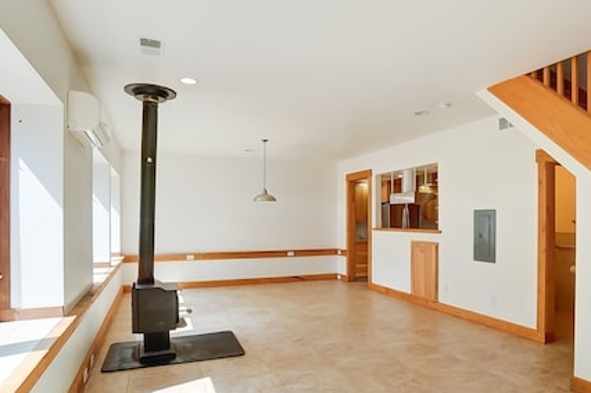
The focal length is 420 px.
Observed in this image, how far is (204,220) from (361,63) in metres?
5.80

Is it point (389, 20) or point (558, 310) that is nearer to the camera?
point (389, 20)

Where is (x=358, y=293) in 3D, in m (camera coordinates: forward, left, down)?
(7.28, -1.14, 1.73)

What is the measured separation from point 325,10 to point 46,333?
8.06ft

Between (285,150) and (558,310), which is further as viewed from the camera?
(285,150)

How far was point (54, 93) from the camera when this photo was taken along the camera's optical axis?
9.08 ft

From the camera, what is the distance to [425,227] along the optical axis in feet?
25.8

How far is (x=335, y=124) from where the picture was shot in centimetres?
536

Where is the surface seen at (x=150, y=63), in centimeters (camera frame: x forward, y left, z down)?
(345, 109, -101)

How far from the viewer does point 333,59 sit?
3.20 metres

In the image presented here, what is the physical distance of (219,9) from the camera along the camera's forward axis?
8.39 ft

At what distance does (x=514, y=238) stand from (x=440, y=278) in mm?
1431

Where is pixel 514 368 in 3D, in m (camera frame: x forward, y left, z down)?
(3.41, -1.93, 1.52)

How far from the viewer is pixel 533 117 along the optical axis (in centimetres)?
319

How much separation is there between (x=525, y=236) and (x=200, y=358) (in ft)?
12.0

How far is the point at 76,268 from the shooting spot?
3.38m

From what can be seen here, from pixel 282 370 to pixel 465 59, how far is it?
2952 mm

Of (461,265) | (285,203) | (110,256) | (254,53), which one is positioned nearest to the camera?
(254,53)

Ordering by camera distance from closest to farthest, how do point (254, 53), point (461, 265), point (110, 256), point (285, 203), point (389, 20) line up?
1. point (389, 20)
2. point (254, 53)
3. point (461, 265)
4. point (110, 256)
5. point (285, 203)

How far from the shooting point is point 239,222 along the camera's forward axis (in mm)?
8601

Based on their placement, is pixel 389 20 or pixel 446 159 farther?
pixel 446 159

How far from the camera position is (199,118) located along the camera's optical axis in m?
5.30

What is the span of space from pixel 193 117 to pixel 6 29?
3.28 m
